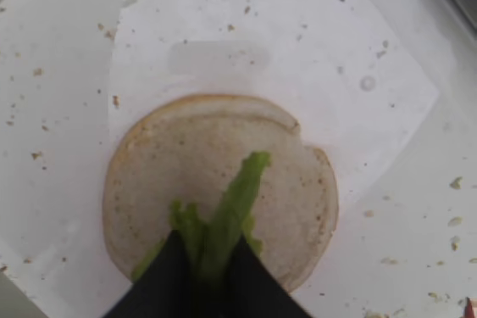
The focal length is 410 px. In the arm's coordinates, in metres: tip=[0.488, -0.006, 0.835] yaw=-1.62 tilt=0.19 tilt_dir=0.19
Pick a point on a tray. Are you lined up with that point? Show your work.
Tray: at (10, 111)
Going straight down, the gripper lands at: (212, 210)
Gap right in the picture ≈ -0.083 m
Gap up in the picture ≈ 0.037 m
Picture right, in the arm's axes = (cos(yaw), sin(yaw)) = (cos(-1.62), sin(-1.62)) = (-0.049, -0.999)
Picture up, in the arm's axes = (-sin(yaw), cos(yaw)) = (0.999, -0.049)
Move = gap right * picture right + gap up * picture up = -0.083 * (-0.049, -0.999) + 0.037 * (0.999, -0.049) = (0.041, 0.081) m
New position = tip + move = (0.488, -0.006) + (0.041, 0.081) = (0.529, 0.075) m
Distance to move = sqrt(0.041^2 + 0.081^2) = 0.091 m
Lined up (within 0.02 m)? 0.091 >= 0.02, so no
